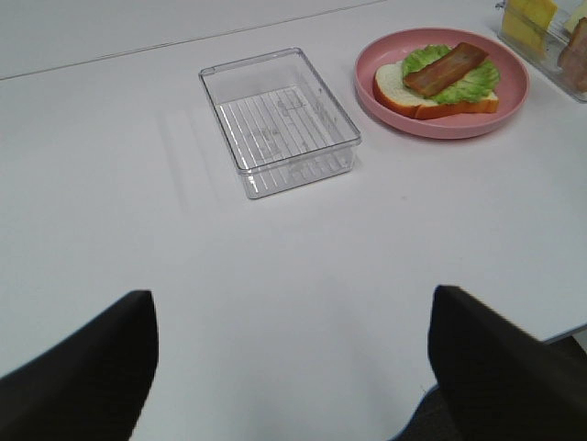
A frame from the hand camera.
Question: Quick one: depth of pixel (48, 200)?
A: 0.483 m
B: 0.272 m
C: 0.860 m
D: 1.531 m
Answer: A

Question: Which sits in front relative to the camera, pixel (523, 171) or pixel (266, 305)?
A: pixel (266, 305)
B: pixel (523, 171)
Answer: A

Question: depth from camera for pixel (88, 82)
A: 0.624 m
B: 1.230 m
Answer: A

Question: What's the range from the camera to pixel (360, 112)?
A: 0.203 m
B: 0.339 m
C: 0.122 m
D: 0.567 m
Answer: D

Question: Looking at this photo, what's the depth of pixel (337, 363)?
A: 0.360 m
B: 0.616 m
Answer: A

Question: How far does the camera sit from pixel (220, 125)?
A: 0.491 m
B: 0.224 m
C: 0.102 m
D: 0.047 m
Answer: A

